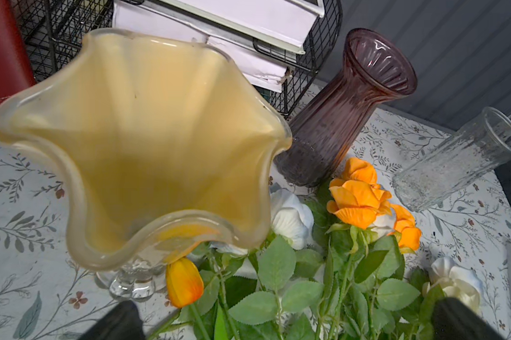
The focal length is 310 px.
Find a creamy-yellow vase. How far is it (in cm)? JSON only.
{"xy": [140, 132], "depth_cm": 23.2}
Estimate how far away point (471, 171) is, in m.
0.47
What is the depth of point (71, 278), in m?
0.30
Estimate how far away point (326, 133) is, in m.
0.41
